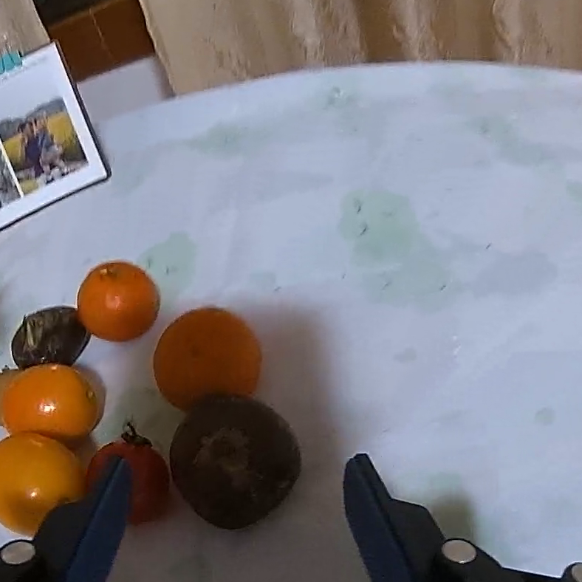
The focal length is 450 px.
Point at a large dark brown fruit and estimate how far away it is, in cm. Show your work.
Pixel: (233, 451)
Edge pixels: (187, 413), (278, 504)
Apparent size = sqrt((278 - 187)^2 + (504 - 413)^2) = 129 px
Actual size: about 4.0 cm
Distance from the camera = focal length * actual size / apparent size = 450 * 4.0 / 129 = 14.0 cm
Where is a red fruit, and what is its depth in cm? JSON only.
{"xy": [151, 474], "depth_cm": 14.0}
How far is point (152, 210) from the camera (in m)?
0.305
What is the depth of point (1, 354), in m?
0.238
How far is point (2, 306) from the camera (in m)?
0.277
